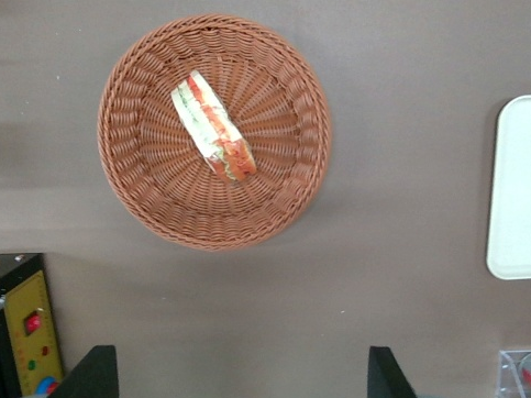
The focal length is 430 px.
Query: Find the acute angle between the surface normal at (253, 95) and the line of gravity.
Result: 4°
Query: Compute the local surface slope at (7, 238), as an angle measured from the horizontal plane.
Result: 0°
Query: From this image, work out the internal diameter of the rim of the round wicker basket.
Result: 10.9 inches
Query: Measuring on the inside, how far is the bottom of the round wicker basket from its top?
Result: 2.1 inches
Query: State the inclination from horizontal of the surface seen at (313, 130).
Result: 57°
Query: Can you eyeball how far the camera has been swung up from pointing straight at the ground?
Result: 12°
